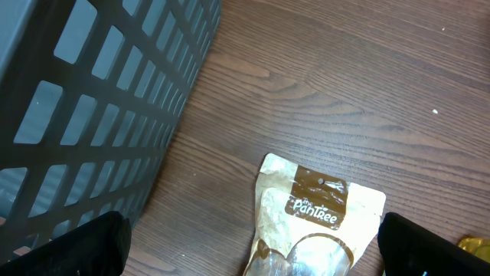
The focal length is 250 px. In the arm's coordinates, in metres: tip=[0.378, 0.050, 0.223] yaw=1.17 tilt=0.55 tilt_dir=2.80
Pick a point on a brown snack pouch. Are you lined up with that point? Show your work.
Brown snack pouch: pixel (318, 211)
Going straight down, the gripper lands at: (250, 182)
Offset right in the image ≈ 0.083 m
Offset up in the image ≈ -0.033 m
Image right, in the arm's axes = (cos(yaw), sin(yaw)) = (cos(1.17), sin(1.17)) = (0.390, 0.921)
Image up, in the arm's axes = (-sin(yaw), cos(yaw)) = (-0.921, 0.390)
Move = offset right × image right + offset up × image up = 0.083 × (0.390, 0.921) + (-0.033) × (-0.921, 0.390) = (0.063, 0.064) m
Goal = tip + move = (0.378, 0.050) + (0.063, 0.064) = (0.441, 0.114) m
Length of the move = √(0.063² + 0.064²) = 0.090 m
Lined up (within 0.02 m)? 0.090 ≥ 0.02, so no
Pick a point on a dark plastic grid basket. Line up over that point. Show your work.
Dark plastic grid basket: pixel (101, 64)
Going straight down, the gripper lands at: (250, 182)
Offset right in the image ≈ -0.077 m
Offset up in the image ≈ 0.075 m
Image right, in the arm's axes = (cos(yaw), sin(yaw)) = (cos(1.17), sin(1.17)) = (0.390, 0.921)
Image up, in the arm's axes = (-sin(yaw), cos(yaw)) = (-0.921, 0.390)
Move = offset right × image right + offset up × image up = -0.077 × (0.390, 0.921) + 0.075 × (-0.921, 0.390) = (-0.099, -0.042) m
Goal = tip + move = (0.378, 0.050) + (-0.099, -0.042) = (0.279, 0.008) m
Length of the move = √((-0.099)² + (-0.042)²) = 0.108 m
Lined up before moving (within 0.02 m)? 0.108 ≥ 0.02, so no
